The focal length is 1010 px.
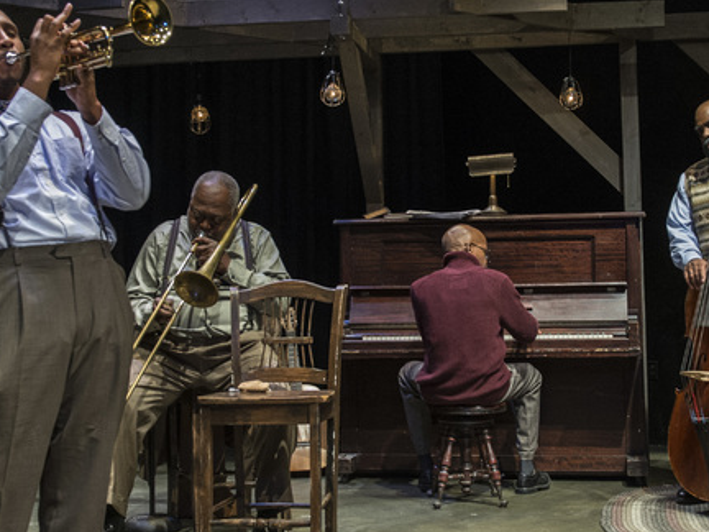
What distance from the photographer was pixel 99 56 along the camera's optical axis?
2.35 meters

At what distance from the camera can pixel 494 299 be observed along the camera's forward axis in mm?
4884

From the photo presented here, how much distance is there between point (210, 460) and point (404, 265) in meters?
2.58

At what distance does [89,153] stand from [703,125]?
10.4 ft

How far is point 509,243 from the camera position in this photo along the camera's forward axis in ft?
19.1

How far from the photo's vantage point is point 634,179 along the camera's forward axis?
20.0 feet

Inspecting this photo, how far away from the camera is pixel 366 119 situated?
6.23 meters

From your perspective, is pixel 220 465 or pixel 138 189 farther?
pixel 220 465

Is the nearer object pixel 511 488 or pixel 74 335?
pixel 74 335

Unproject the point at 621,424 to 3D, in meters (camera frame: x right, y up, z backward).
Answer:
(1.49, -0.88, -5.60)

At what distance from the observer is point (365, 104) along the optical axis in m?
6.12

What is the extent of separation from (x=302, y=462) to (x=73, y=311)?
3.45 metres

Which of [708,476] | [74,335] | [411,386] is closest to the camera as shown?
[74,335]

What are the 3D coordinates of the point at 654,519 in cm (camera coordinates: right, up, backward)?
(132, -111, -440)

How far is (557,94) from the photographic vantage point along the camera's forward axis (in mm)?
7309

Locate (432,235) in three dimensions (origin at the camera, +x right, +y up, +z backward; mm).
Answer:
(458, 178, -5913)

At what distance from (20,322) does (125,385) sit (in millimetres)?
298

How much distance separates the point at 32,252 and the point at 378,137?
14.3 ft

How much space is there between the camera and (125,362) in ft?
7.83

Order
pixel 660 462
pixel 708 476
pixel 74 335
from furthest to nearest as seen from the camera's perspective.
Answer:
1. pixel 660 462
2. pixel 708 476
3. pixel 74 335

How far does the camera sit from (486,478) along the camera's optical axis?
17.0 feet

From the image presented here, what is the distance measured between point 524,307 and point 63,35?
11.3 feet
